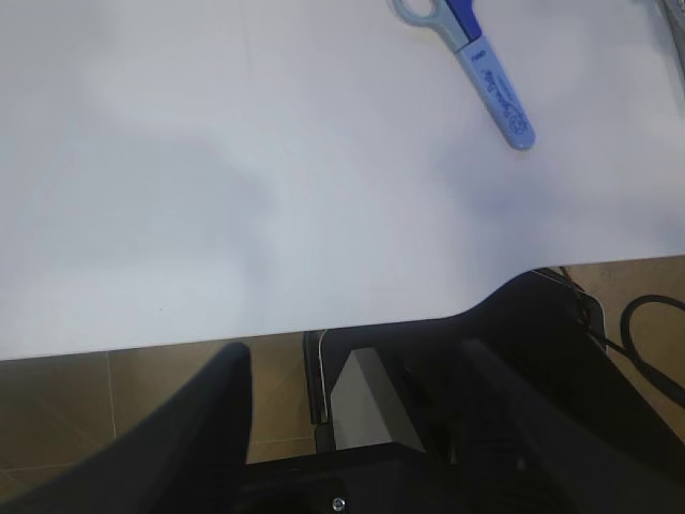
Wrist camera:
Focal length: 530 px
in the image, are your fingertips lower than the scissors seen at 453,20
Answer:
Yes.
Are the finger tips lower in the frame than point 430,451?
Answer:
No.
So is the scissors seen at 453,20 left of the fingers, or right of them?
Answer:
Right for the scissors seen at 453,20.
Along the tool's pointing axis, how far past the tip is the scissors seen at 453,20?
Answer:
Approx. 8.7 inches.
